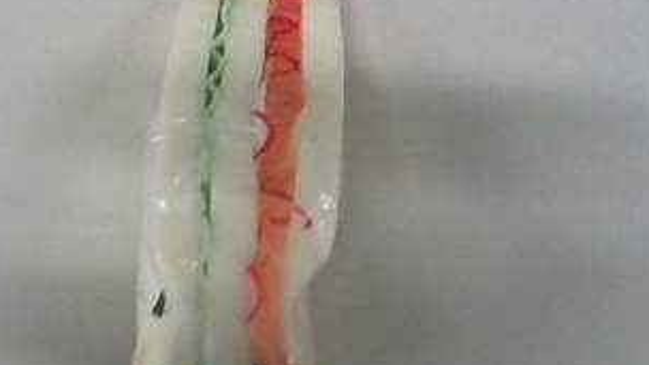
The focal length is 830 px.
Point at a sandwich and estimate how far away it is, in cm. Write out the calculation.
Position in the image: (242, 229)
Edges: (139, 246), (326, 258)
Apparent size = √((326 − 139)² + (258 − 246)²) = 187 px
True size ≈ 4.8 cm
Depth = focal length × true size / apparent size = 830 × 4.8 / 187 = 21.3 cm
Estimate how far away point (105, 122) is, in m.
0.266
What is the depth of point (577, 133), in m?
0.274
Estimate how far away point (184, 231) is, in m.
0.210
